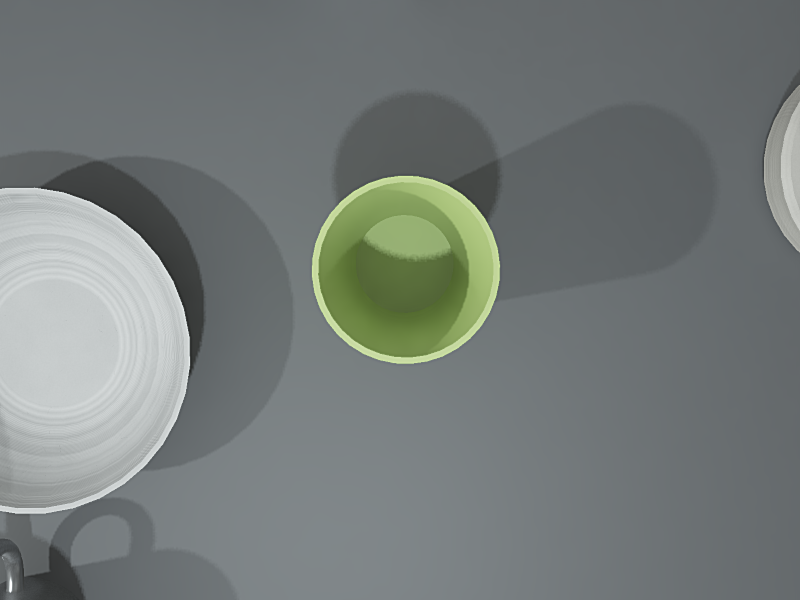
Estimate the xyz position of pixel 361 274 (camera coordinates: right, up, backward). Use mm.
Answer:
(-23, 15, -597)

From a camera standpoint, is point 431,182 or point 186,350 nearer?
point 431,182

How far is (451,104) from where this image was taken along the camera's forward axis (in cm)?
59.5

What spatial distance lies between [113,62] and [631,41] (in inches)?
11.91

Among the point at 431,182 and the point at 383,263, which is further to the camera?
the point at 383,263

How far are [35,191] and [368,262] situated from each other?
0.617ft

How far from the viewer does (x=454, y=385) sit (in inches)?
23.83

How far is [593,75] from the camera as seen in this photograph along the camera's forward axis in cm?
59.4

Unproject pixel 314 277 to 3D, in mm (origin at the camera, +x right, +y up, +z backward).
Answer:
(-41, 11, -490)

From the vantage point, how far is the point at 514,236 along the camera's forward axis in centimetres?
60.0

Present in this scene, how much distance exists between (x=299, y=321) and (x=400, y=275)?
6.6 centimetres

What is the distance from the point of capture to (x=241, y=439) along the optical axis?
60.7 cm

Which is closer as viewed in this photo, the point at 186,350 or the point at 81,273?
the point at 186,350

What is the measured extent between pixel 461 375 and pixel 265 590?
0.176 m

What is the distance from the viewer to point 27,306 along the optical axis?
59.8 cm

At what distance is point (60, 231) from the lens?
58.0 cm

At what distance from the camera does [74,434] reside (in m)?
0.597
